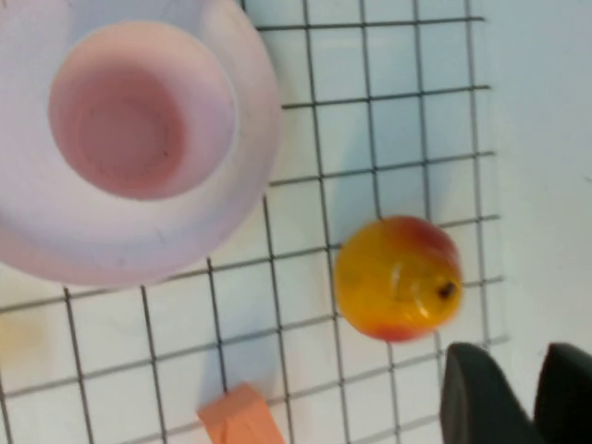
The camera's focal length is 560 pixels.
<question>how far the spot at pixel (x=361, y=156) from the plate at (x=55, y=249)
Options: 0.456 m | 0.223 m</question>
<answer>0.223 m</answer>
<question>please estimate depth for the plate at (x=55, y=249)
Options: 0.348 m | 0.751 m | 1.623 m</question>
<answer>0.348 m</answer>
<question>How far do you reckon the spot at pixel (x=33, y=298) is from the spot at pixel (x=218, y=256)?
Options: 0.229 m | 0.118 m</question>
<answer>0.118 m</answer>
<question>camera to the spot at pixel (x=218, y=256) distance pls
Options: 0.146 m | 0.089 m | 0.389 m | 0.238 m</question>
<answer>0.389 m</answer>
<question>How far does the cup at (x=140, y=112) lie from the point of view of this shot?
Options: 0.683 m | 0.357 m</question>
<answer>0.357 m</answer>
